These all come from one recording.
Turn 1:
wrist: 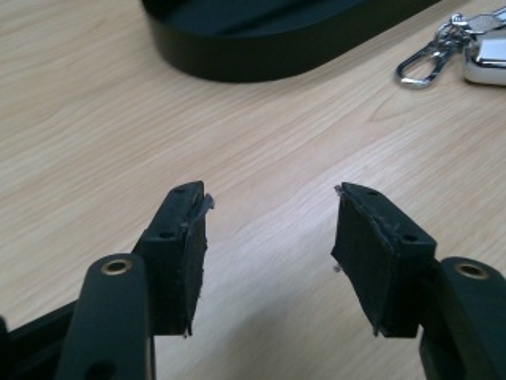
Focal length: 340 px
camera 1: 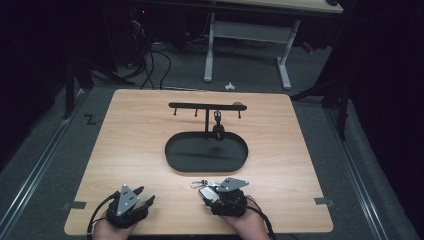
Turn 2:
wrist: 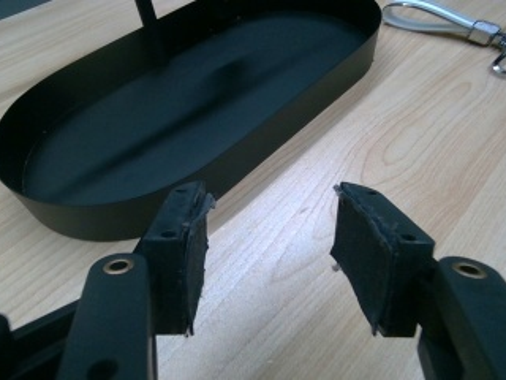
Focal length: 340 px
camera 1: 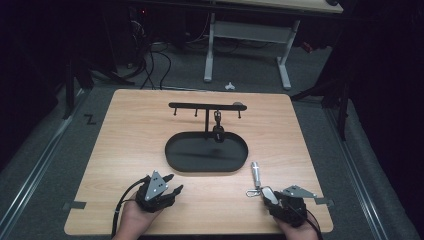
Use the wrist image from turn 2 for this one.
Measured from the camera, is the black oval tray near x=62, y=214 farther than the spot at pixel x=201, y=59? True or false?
False.
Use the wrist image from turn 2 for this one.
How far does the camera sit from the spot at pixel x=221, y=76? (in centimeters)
26.6 cm.
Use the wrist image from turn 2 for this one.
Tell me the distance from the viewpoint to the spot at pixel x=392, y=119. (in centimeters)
22.3 cm.
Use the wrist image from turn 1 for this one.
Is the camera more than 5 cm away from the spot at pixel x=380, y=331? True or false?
True.
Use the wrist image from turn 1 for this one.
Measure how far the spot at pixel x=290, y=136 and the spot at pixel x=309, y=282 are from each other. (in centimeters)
7.9 cm.
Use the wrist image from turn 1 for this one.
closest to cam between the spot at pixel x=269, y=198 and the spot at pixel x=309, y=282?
The spot at pixel x=309, y=282.
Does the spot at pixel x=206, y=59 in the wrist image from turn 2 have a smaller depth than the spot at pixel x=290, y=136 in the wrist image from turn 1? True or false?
False.
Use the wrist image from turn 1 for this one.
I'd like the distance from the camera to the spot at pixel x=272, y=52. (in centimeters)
19.6 cm.
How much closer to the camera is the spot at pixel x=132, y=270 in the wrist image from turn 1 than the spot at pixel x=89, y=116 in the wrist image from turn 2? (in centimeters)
17.6 cm.
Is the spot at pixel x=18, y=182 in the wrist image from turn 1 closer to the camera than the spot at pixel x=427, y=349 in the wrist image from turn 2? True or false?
False.
